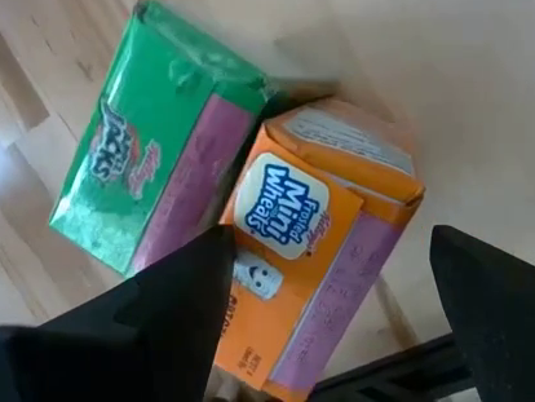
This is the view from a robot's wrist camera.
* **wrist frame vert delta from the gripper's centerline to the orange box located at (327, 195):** 1.6 cm up.
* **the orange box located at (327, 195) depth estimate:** 10.1 cm.
